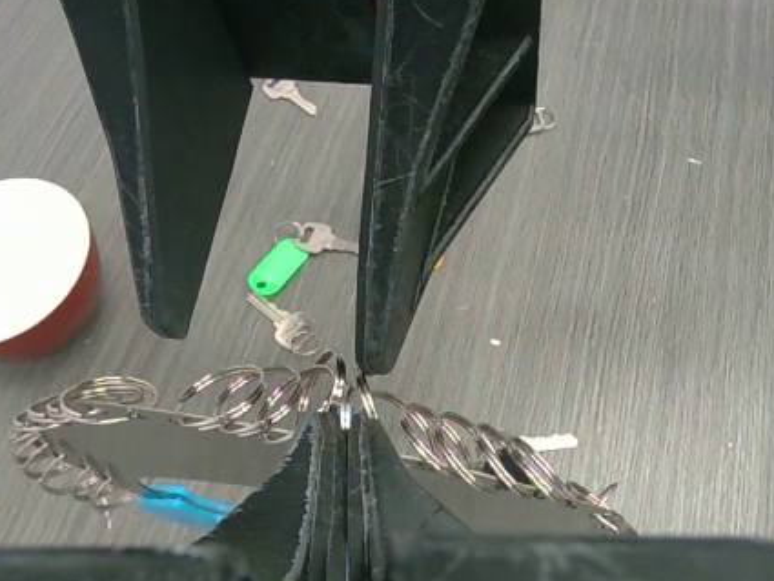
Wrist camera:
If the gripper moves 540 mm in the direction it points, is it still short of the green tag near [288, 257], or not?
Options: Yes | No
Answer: No
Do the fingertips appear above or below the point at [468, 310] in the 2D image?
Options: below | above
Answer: below
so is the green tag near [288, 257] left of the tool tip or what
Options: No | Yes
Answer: Yes
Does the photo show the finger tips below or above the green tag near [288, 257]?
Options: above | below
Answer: below
